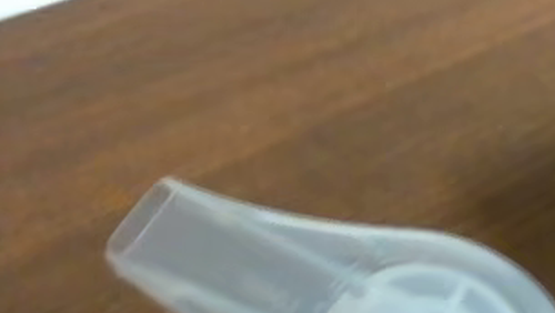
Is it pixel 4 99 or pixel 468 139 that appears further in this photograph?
pixel 4 99

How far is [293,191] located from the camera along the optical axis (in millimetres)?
278

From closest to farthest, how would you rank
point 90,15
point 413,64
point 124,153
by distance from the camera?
point 124,153 → point 413,64 → point 90,15

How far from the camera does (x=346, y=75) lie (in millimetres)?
320

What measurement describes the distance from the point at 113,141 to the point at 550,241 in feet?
0.70

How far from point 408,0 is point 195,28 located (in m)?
0.12

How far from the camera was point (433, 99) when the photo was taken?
305mm

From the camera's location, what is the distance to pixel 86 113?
31.9cm

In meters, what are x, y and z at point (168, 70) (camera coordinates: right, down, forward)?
(-0.055, -0.044, 0.333)

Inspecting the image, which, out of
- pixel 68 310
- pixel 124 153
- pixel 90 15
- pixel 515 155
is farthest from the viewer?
pixel 90 15

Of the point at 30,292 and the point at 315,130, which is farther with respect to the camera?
the point at 315,130

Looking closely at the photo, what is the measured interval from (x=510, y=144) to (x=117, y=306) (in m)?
0.20

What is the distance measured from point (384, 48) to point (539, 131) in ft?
0.32

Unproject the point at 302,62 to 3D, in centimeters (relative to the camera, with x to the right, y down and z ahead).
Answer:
(1.5, -5.0, 32.9)

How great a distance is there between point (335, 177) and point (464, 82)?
0.304 feet

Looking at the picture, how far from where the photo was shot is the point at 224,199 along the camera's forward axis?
27.7cm

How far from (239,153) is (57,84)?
0.11 meters

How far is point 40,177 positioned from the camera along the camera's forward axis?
0.30 metres

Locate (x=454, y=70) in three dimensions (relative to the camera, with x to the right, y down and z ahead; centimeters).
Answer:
(9.6, -4.7, 31.6)

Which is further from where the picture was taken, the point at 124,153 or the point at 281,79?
the point at 281,79

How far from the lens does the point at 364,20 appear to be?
0.35m

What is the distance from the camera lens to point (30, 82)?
33.5cm

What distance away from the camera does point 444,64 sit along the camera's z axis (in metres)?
0.32
